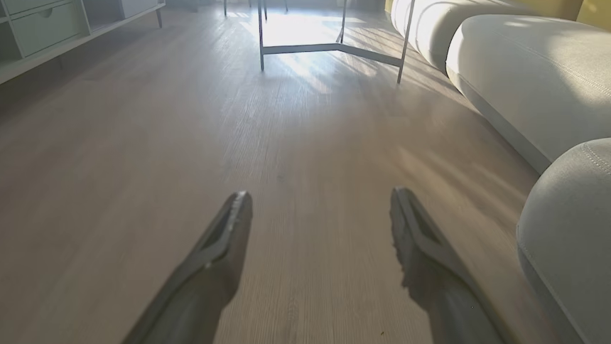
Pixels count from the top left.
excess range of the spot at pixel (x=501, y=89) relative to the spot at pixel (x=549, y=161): 0.7 feet
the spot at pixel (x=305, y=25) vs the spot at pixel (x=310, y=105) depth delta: 4.2 feet
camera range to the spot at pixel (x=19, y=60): 4.5 feet
